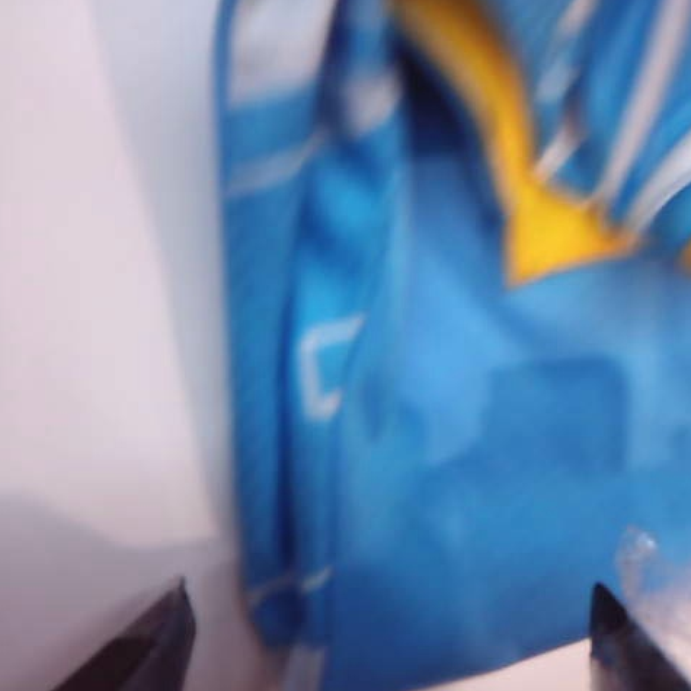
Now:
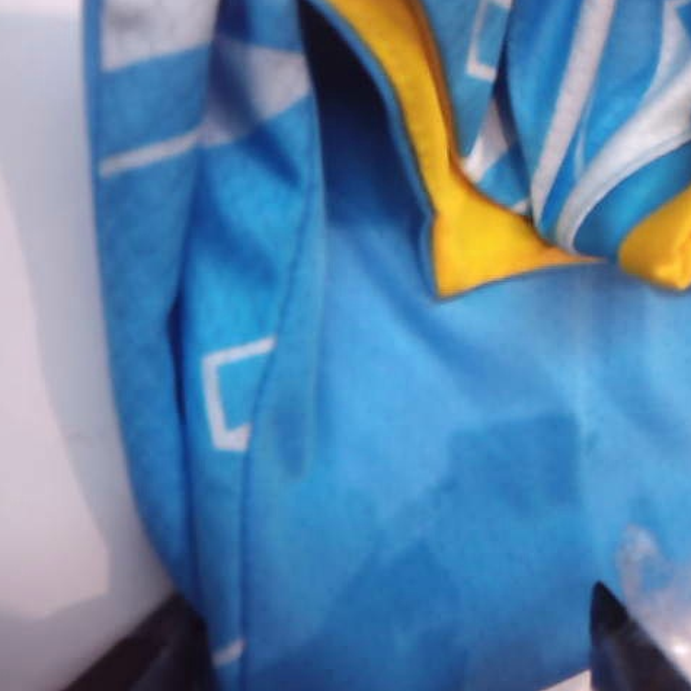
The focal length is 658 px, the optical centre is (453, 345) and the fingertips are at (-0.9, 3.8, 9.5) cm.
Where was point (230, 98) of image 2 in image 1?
[331, 119]
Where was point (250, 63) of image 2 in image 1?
[348, 90]
